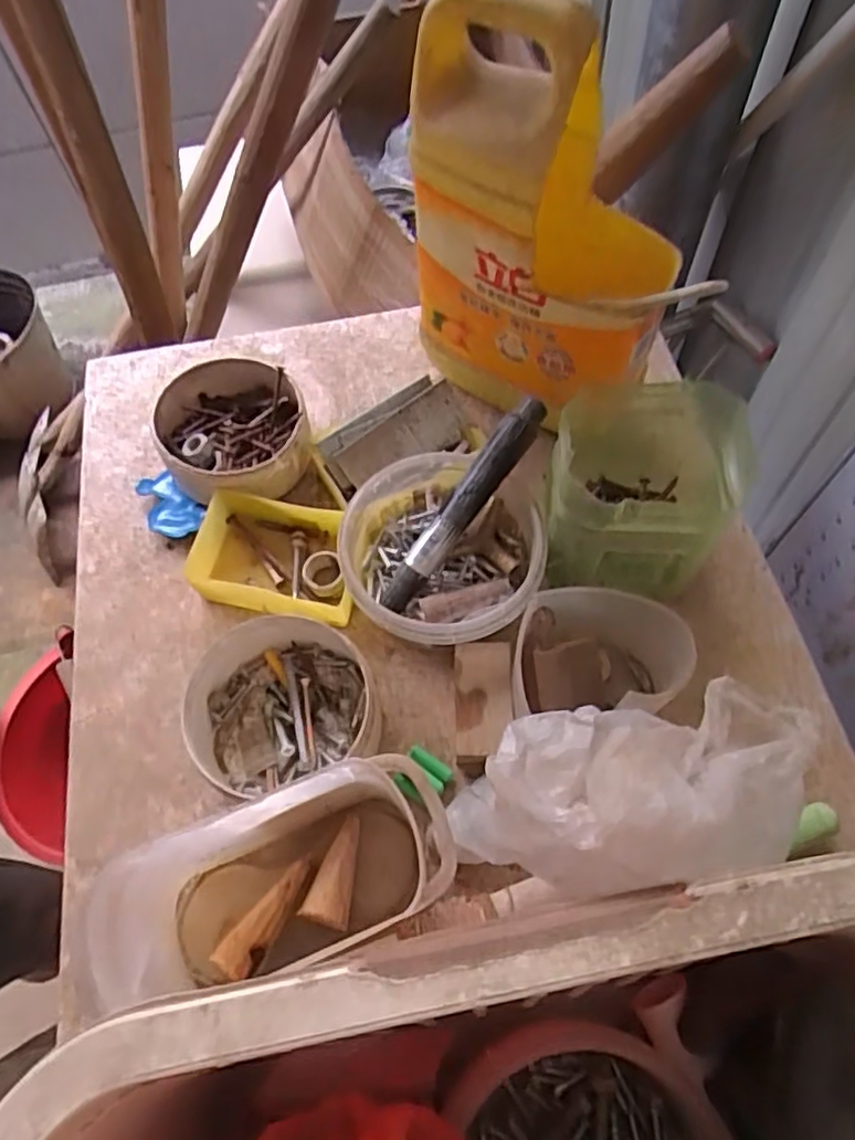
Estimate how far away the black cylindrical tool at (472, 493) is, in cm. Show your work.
Edge pixels: (539, 401), (389, 611)
Physical size across the view ≈ 13.9 cm
Size in pixels = sqrt((539 - 389)^2 + (611 - 401)^2) = 258 px
Focal length ≈ 700 px
Distance from the camera = focal length * physical size / size in pixels = 700 * 13.9 / 258 = 37.7 cm
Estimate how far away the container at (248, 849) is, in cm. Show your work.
Edge pixels: (81, 964), (445, 811)
Physical size across the view ≈ 17.8 cm
Size in pixels = sqrt((445 - 81)^2 + (964 - 811)^2) = 395 px
Distance from the camera = focal length * physical size / size in pixels = 700 * 17.8 / 395 = 31.5 cm
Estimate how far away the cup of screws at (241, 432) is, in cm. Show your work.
Edge pixels: (152, 432), (310, 432)
Physical size across the view ≈ 10.2 cm
Size in pixels = 310 - 152 = 158 px
Distance from the camera = focal length * physical size / size in pixels = 700 * 10.2 / 158 = 45.2 cm
